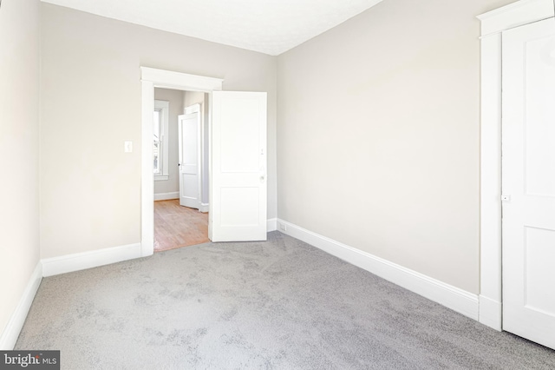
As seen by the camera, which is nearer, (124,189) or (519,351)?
(519,351)

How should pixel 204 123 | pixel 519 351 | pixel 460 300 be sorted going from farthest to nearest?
pixel 204 123 → pixel 460 300 → pixel 519 351

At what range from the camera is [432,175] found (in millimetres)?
2463

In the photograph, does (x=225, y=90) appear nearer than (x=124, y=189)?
No

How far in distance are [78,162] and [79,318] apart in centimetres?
166

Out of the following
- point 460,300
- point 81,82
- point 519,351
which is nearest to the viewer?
point 519,351

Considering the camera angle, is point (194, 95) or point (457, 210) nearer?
point (457, 210)

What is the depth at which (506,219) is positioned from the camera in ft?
6.58

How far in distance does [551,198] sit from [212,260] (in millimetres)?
3011

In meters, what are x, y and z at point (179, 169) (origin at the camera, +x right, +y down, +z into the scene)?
(-2.54, -0.39, 7.48)

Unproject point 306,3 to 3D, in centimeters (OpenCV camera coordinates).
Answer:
(29, -181, 290)

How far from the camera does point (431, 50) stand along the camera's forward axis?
2422mm

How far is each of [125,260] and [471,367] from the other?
3.36 meters

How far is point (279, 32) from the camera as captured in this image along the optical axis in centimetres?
359

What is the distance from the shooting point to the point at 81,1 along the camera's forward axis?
286cm

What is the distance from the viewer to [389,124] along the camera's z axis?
2795mm

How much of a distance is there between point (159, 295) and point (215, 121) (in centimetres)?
232

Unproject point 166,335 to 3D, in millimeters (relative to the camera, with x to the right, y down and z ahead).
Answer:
(-756, 1020, 1964)

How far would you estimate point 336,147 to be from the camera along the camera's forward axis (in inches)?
137

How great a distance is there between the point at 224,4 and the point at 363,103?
174cm

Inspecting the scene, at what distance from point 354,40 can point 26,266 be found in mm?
3692

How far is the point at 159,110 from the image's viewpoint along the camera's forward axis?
7.52 meters

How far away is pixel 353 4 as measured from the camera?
9.46ft
